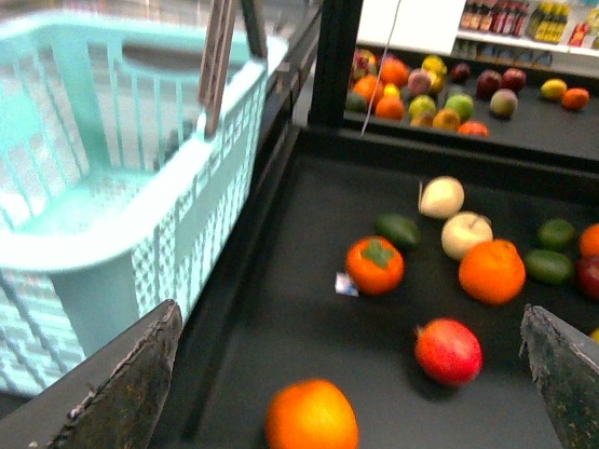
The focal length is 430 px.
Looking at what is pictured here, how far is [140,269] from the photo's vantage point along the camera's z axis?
0.723 ft

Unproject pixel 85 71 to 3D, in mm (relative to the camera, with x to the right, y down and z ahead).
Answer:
(-228, -163, 463)

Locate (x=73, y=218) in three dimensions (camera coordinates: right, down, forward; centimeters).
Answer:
(-24.5, -0.6, 47.2)

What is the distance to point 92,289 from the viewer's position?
8.32 inches

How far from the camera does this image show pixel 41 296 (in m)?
0.212

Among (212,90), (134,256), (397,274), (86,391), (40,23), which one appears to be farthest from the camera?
(397,274)

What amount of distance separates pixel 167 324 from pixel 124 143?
0.477 metres

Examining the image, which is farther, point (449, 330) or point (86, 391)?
point (449, 330)

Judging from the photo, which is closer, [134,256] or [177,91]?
[134,256]

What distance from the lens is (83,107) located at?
0.487 m

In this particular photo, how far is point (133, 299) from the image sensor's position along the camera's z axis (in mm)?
227

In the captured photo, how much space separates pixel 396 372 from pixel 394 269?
0.154 meters

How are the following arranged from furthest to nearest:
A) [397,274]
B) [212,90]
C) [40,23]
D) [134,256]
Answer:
1. [397,274]
2. [40,23]
3. [212,90]
4. [134,256]

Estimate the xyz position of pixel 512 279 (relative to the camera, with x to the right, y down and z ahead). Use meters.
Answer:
(0.312, 0.080, 0.618)

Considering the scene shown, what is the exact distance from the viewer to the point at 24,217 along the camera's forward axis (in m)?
0.440

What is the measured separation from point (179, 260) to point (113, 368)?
22.4cm

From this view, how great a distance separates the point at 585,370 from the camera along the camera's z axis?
77mm

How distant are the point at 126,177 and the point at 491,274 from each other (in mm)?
520

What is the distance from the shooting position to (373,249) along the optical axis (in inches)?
25.26

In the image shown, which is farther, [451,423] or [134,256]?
[451,423]

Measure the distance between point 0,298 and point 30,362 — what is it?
0.067 meters

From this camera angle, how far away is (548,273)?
68.3cm

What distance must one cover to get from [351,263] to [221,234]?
22.6 cm
